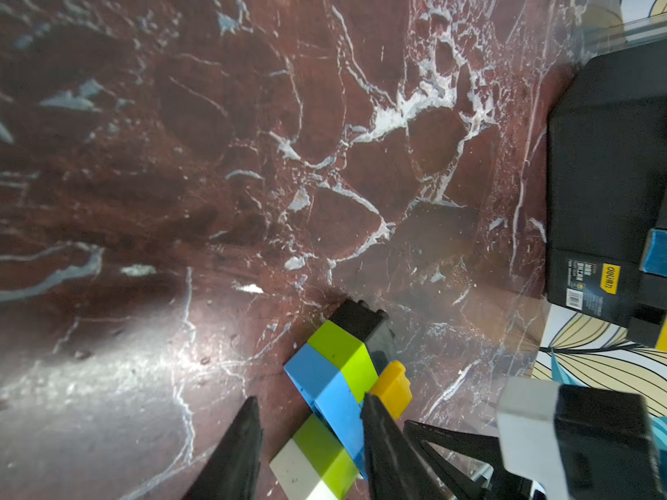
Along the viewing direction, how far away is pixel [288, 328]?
~158 mm
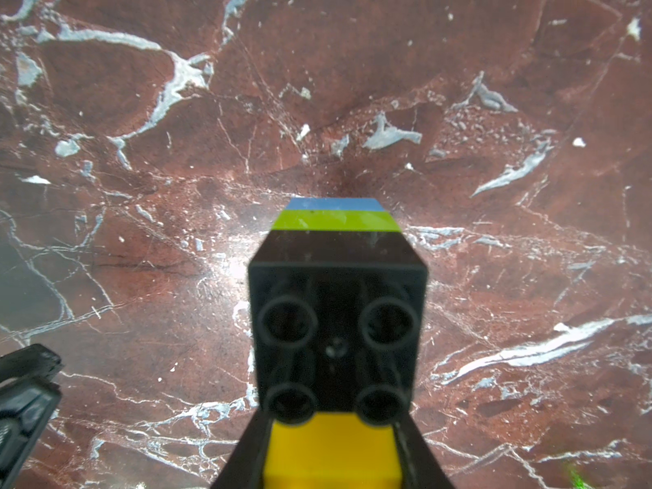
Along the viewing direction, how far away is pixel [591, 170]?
~126 mm
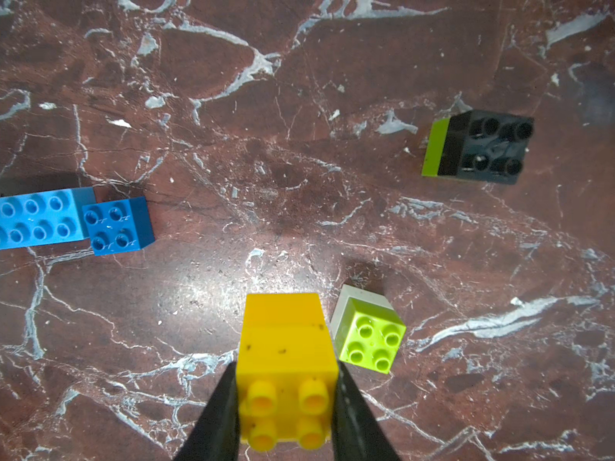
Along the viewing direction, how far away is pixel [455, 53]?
~167 mm
